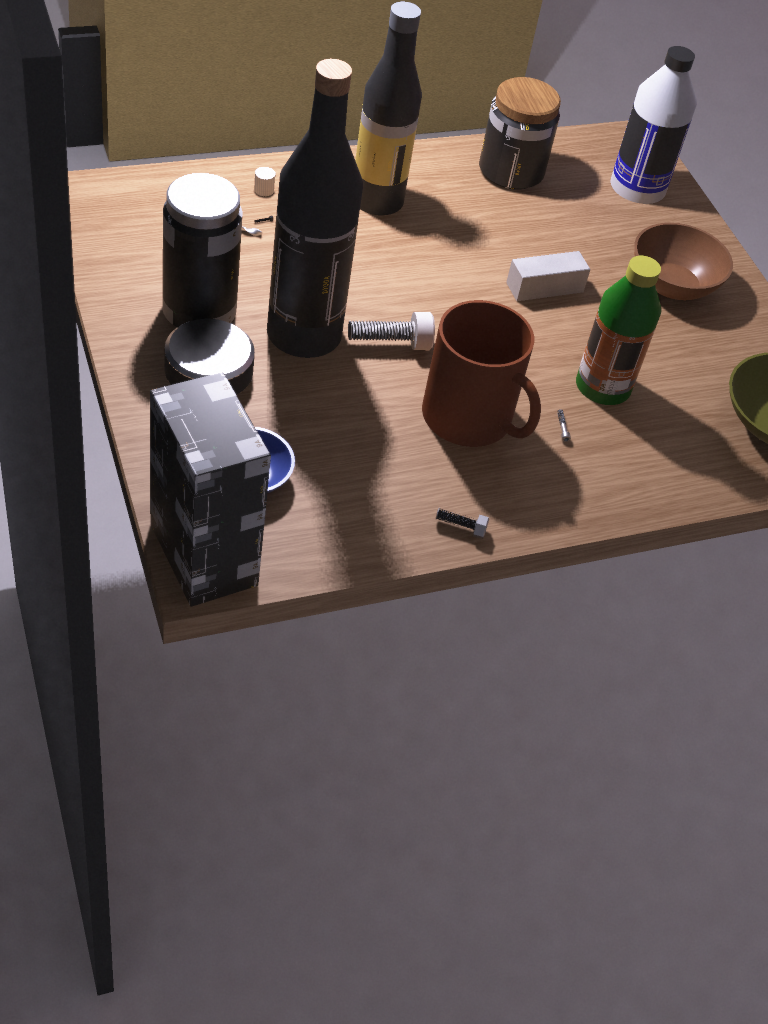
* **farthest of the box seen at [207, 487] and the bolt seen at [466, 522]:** the bolt
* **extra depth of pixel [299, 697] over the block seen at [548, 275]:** 0.54 m
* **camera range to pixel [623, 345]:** 1.33 m
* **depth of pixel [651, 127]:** 1.54 m
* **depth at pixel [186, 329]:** 1.33 m
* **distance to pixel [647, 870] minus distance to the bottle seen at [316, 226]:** 0.64 m
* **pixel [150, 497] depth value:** 1.19 m
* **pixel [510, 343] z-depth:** 1.33 m
